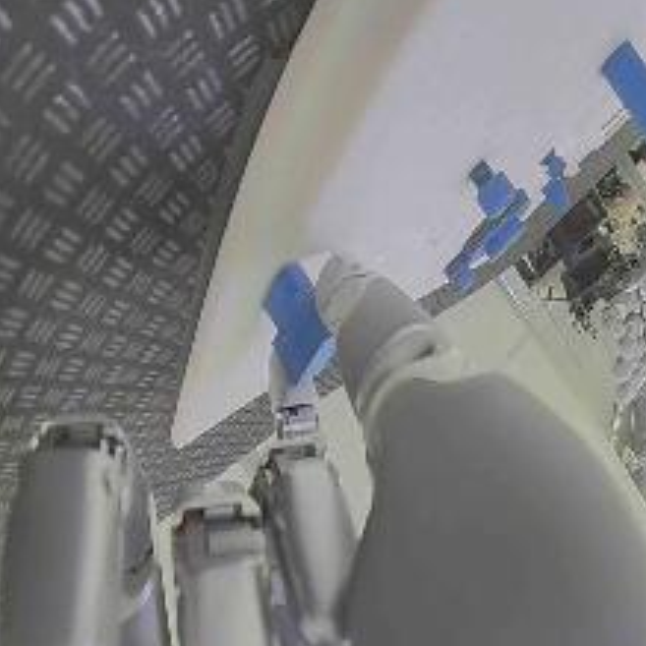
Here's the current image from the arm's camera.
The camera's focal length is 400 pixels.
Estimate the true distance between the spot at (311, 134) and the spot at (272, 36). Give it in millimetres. ~19 mm
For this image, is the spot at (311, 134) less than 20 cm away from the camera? Yes
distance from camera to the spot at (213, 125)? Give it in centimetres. ~8.3 cm
